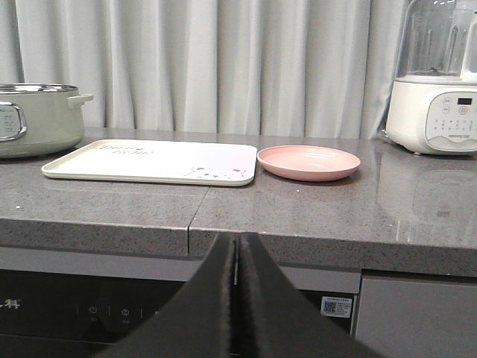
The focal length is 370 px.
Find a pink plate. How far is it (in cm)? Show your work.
Pixel: (310, 163)
Edges: (260, 163), (359, 163)
Size in the image = 359 - 260 = 99 px
Physical size: about 18.7 cm
Depth = focal length * physical size / size in the image = 370 * 18.7 / 99 = 69.9 cm
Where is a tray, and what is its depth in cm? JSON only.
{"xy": [106, 159], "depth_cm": 76.1}
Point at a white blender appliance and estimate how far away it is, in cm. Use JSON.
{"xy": [433, 106], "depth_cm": 81.5}
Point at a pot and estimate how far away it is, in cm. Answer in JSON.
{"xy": [40, 115], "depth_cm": 73.2}
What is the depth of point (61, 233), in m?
0.496
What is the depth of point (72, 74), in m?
1.085
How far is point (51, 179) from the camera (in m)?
0.649
